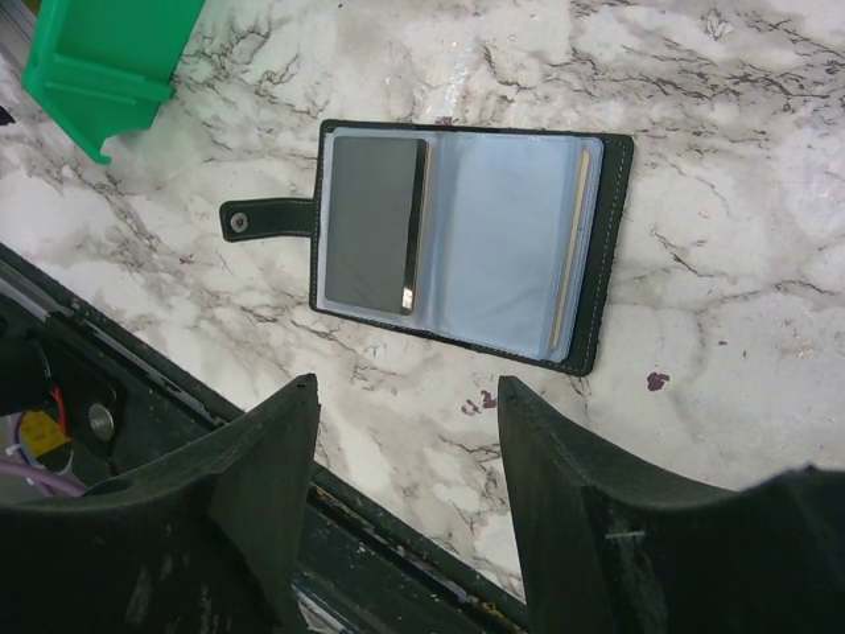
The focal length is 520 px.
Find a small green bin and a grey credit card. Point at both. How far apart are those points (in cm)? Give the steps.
Small green bin: at (103, 56), depth ≈ 27.4 cm
Grey credit card: at (376, 188), depth ≈ 25.8 cm
Difference across the image ≈ 16.6 cm
Depth difference = 27.4 - 25.8 = 1.6 cm
Distance = √(difference across the image² + depth difference²) = √(16.6² + 1.6²) = 16.7 cm
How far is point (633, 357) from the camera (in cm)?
22.6
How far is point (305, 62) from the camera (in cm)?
27.6
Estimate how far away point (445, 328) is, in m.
0.252
